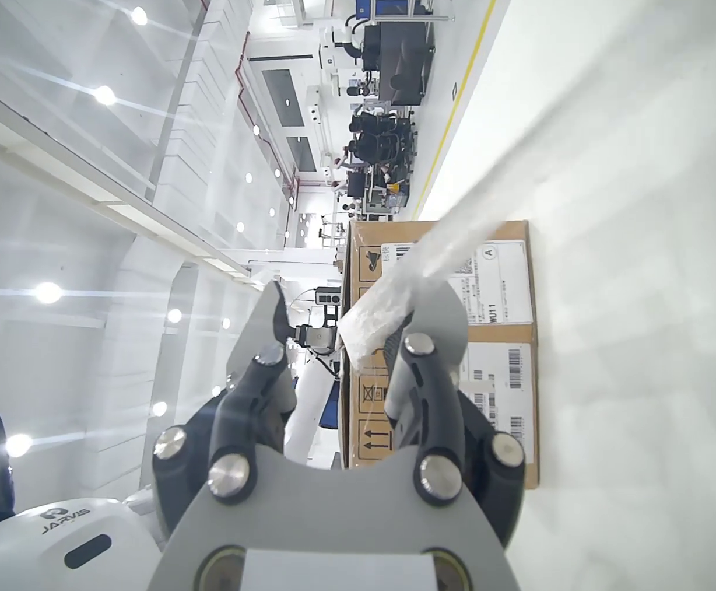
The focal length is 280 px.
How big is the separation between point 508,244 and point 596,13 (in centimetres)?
16.5

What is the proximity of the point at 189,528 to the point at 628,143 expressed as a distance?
0.778ft

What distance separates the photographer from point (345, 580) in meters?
0.044

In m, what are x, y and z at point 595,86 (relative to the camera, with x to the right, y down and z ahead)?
(0.148, -0.129, 0.157)

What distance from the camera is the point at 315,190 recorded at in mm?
6511

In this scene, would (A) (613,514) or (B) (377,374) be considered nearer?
(A) (613,514)

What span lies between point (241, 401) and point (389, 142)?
193.41 inches

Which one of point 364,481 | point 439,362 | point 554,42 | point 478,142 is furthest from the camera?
point 478,142

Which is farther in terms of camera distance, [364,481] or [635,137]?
[635,137]

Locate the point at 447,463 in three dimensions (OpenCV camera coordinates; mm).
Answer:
(19, 36, 60)

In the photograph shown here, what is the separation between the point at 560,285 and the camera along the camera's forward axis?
0.658 feet

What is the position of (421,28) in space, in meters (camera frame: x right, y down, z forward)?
(0.793, -3.332, 3.168)

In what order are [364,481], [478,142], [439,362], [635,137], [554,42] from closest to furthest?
[364,481]
[439,362]
[635,137]
[554,42]
[478,142]

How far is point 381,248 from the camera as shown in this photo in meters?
0.254

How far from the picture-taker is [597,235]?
0.165 m

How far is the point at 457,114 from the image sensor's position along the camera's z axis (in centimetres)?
230.6

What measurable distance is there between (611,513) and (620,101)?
0.233m

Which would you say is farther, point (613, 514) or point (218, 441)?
point (613, 514)

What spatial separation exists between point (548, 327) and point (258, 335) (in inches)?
8.59

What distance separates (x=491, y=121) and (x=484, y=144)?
2.6cm

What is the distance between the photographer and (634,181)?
0.138 meters

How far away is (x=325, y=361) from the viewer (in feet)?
2.116

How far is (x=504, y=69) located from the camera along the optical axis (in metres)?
0.264
